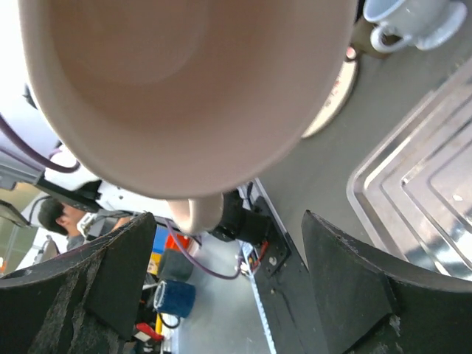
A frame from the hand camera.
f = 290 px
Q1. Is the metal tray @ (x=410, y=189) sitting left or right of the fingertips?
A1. right

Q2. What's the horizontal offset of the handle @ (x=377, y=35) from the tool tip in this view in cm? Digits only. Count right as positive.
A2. 18.7

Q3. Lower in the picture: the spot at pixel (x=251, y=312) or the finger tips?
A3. the spot at pixel (x=251, y=312)

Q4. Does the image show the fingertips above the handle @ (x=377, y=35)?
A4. no

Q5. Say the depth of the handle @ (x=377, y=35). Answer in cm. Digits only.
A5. 36.7

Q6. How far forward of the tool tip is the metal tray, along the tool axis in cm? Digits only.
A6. 12.8

